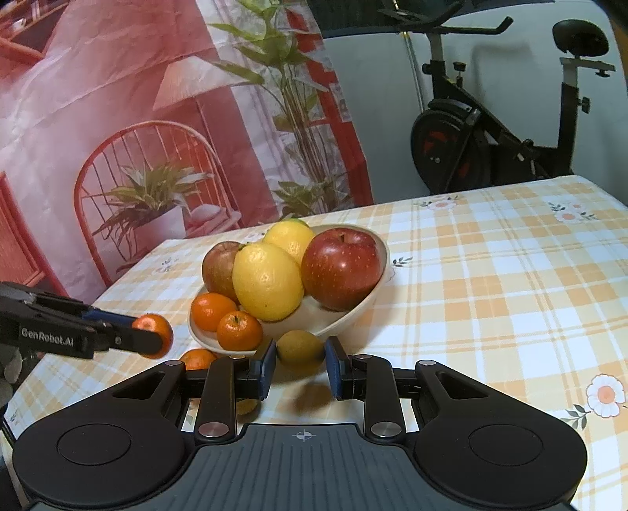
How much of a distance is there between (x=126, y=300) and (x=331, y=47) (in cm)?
135.0

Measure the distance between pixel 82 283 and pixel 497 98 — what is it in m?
1.69

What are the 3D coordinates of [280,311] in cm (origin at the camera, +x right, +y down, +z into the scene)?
(-1.4, 2.7, 21.6)

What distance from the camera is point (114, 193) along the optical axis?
1.976ft

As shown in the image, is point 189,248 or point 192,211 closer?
point 189,248

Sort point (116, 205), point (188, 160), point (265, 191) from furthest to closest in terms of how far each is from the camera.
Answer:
1. point (265, 191)
2. point (188, 160)
3. point (116, 205)

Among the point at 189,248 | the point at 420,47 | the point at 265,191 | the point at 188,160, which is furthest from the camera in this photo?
the point at 420,47

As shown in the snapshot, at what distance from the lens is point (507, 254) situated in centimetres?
21.6

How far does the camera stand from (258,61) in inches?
27.14

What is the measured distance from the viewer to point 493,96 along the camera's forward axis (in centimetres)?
93.1

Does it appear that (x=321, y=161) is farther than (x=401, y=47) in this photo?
No

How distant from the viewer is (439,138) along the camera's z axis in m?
1.07

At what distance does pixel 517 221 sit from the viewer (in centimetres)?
24.8

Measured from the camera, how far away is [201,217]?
0.75 meters

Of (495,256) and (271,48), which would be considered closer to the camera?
(495,256)

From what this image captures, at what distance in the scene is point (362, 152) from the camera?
3.156ft

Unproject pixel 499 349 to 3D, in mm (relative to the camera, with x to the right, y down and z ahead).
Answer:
(124, 46, 147)

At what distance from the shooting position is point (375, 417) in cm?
6.3

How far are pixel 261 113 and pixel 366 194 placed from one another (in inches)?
18.76

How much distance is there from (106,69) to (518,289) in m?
0.89

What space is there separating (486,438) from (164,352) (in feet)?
0.73

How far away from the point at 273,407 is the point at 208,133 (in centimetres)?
72.8

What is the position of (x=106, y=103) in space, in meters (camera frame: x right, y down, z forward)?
(-0.479, -0.423, 0.513)
